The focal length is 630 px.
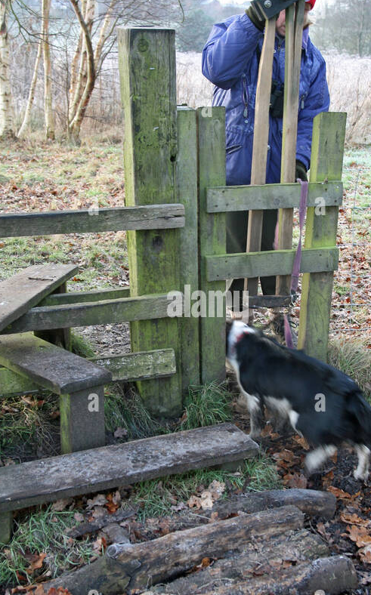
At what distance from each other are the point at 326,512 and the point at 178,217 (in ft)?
6.81

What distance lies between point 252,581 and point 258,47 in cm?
362

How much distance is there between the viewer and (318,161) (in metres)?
4.45

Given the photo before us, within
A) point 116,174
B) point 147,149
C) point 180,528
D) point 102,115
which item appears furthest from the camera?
point 102,115

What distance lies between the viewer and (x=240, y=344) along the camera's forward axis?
430cm

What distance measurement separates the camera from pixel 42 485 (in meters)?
3.43

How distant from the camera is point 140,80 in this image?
404 centimetres

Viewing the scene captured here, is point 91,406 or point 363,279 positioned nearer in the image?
point 91,406

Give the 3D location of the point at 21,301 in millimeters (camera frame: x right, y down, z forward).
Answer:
(-998, 29, 3879)

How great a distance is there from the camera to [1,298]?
3984 millimetres

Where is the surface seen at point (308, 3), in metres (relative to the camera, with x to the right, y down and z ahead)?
(0.87, -2.06, 4.54)

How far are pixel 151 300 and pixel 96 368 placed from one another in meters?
0.68

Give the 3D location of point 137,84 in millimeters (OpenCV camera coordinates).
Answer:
(-294, -1321, 4036)

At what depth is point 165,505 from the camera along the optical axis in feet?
12.1

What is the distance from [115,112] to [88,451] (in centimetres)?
1497

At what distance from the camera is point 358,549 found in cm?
347

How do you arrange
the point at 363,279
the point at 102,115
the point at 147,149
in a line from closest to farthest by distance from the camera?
the point at 147,149
the point at 363,279
the point at 102,115

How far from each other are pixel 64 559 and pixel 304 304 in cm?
257

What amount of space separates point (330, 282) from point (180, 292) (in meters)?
1.20

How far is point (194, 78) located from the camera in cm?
2027

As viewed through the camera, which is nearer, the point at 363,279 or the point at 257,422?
the point at 257,422

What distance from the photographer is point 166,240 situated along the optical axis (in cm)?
427

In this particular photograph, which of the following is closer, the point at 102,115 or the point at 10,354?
the point at 10,354
